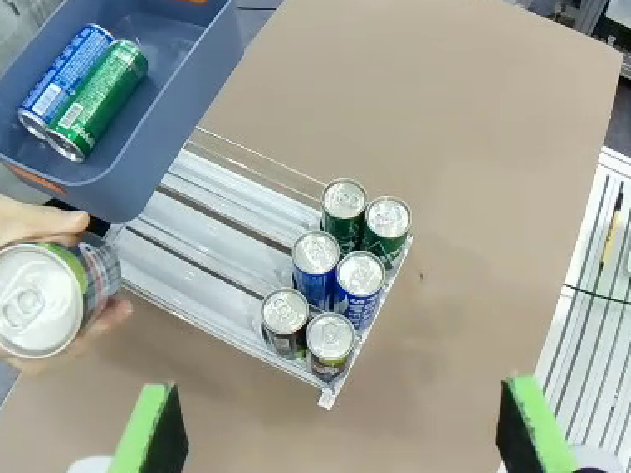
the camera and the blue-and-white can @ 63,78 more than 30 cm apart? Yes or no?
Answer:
Yes.
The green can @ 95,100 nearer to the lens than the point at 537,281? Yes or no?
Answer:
Yes.
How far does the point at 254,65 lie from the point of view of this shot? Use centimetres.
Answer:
Depth: 93.2 cm.
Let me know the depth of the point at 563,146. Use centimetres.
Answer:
Looks like 86.9 cm.
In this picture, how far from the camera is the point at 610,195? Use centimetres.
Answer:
It's roughly 99.2 cm from the lens.
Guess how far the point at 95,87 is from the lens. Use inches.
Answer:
It's roughly 22.7 in from the lens.
